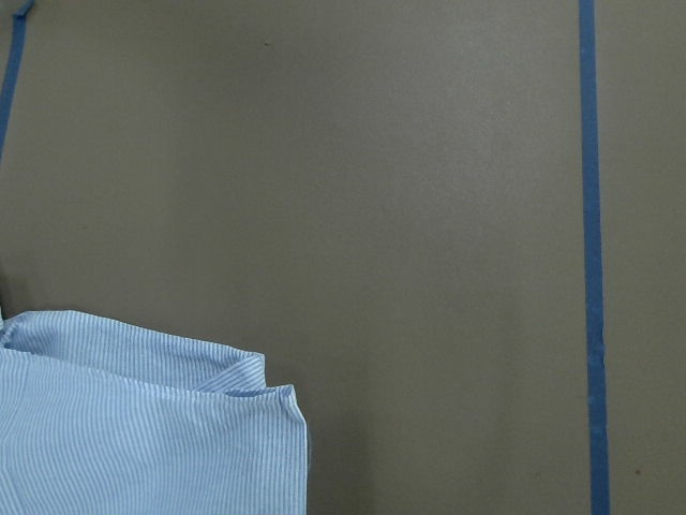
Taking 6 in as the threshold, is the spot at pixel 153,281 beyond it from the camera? yes
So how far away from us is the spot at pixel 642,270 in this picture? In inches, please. It's 11.6 in away.
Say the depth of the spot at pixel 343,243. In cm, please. 31.2 cm or so.
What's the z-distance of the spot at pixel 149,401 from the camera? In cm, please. It's 29.2 cm away.
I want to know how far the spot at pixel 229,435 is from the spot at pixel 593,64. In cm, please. approx 32.1 cm
